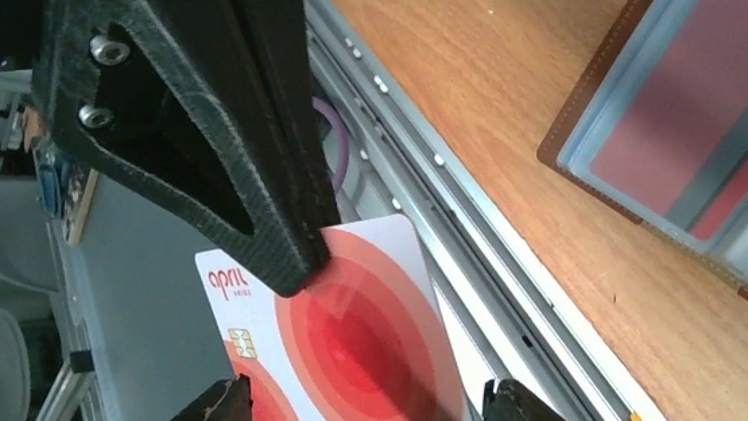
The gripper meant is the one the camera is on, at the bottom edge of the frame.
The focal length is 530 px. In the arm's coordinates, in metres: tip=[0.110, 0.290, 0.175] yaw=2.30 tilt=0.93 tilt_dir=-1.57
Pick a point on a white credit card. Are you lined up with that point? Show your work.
White credit card: at (356, 344)
Spot straight below the gripper: (413, 394)
Offset right in the picture ≈ -0.012 m
Offset up in the picture ≈ 0.009 m
Picture right, in the arm's axes = (cos(yaw), sin(yaw)) = (cos(2.30), sin(2.30)) = (-0.666, 0.746)
Picture up, in the arm's axes = (-sin(yaw), cos(yaw)) = (-0.746, -0.666)
Move = offset right · picture right + offset up · picture up = -0.012 · (-0.666, 0.746) + 0.009 · (-0.746, -0.666) = (0.001, -0.015) m
Target = tip + move = (0.110, 0.290) + (0.001, -0.015) = (0.111, 0.275) m
Length of the move = √(0.001² + (-0.015)²) = 0.015 m
Lined up (within 0.02 m)? 0.015 < 0.02, so yes
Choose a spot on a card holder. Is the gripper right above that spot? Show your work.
Card holder: at (692, 74)
Spot straight below the gripper: (413, 394)
Offset right in the picture ≈ 0.021 m
Offset up in the picture ≈ 0.100 m
Picture right, in the arm's axes = (cos(yaw), sin(yaw)) = (cos(2.30), sin(2.30)) = (-0.666, 0.746)
Picture up, in the arm's axes = (-sin(yaw), cos(yaw)) = (-0.746, -0.666)
Move = offset right · picture right + offset up · picture up = 0.021 · (-0.666, 0.746) + 0.100 · (-0.746, -0.666) = (-0.089, -0.051) m
Target = tip + move = (0.110, 0.290) + (-0.089, -0.051) = (0.021, 0.239) m
Length of the move = √((-0.089)² + (-0.051)²) = 0.103 m
Lined up (within 0.02 m)? 0.103 ≥ 0.02, so no
